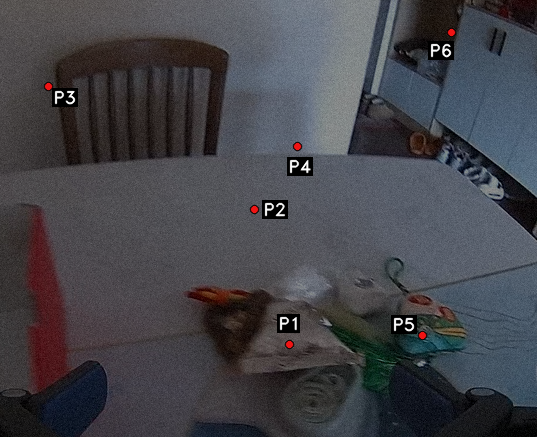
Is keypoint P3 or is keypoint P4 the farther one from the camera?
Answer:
keypoint P4
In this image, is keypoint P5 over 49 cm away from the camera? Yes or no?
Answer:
no
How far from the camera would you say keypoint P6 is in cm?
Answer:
270.8
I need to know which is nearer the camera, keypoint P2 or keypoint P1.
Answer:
keypoint P1
